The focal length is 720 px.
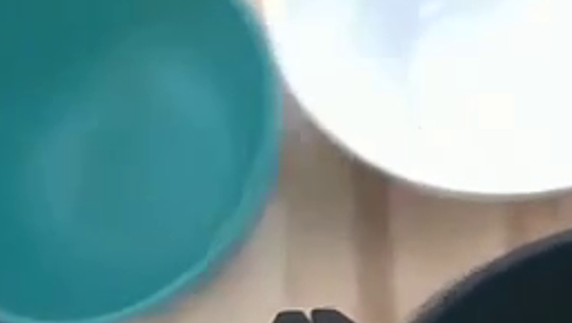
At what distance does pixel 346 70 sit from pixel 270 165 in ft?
0.186

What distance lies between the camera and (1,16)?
0.295 meters

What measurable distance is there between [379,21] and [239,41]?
0.060 metres

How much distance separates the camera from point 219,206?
0.293 m

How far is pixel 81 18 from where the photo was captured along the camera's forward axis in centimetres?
30.3

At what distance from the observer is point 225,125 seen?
0.980 feet

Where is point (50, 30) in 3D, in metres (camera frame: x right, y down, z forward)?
(-0.100, -0.055, 0.303)

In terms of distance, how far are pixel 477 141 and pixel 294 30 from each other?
3.28 inches

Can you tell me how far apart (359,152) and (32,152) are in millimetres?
155

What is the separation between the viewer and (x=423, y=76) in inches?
11.74

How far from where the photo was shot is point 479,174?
22.2 cm

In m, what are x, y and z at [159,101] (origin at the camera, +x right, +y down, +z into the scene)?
(-0.055, -0.026, 0.312)

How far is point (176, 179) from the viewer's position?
0.995ft

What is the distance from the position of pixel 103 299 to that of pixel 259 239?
2.78 inches

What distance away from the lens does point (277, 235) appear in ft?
1.000

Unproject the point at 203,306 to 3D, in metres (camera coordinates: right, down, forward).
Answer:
(-0.035, 0.061, 0.300)

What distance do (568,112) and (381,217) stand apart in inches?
3.15

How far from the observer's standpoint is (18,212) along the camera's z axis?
29.5 cm
